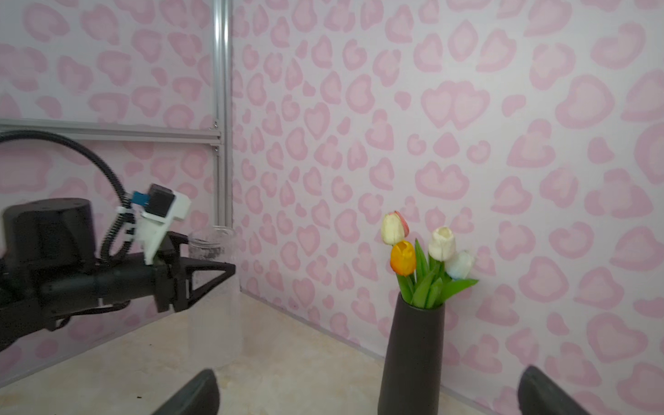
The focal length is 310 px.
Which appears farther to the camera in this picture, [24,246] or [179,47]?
[179,47]

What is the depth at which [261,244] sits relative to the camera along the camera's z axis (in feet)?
2.829

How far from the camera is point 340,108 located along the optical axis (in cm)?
66.5

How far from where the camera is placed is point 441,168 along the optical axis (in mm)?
550

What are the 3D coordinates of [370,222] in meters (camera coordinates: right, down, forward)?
(0.087, 0.031, 0.652)

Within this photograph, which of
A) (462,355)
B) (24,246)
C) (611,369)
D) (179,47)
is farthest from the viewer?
(179,47)

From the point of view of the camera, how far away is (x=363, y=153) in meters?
0.645

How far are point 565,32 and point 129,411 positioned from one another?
0.861m

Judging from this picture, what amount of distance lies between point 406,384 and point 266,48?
0.734m

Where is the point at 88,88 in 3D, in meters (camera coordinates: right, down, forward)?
(-0.460, -0.214, 0.651)

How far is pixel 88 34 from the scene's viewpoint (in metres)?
0.639

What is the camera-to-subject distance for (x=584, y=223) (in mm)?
425

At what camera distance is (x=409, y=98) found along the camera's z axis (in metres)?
0.572

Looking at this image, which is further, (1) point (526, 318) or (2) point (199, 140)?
(2) point (199, 140)

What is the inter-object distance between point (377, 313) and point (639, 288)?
45.3 cm

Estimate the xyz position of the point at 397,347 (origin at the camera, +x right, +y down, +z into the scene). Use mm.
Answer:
(102, 197, 450)

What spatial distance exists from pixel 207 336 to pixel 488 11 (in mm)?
709

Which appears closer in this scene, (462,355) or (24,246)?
(24,246)

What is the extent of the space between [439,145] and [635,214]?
304 millimetres

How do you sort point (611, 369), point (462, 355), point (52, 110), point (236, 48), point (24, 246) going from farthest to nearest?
point (236, 48) → point (52, 110) → point (462, 355) → point (611, 369) → point (24, 246)

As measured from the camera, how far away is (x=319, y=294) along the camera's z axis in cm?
76.0

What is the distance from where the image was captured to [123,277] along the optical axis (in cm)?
41.0

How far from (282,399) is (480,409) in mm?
354
